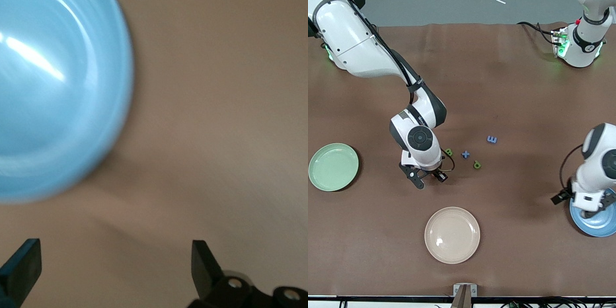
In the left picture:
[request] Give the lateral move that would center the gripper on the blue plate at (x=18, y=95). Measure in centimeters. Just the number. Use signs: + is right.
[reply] -8.1
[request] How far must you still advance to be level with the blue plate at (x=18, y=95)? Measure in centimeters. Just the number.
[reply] 4.9
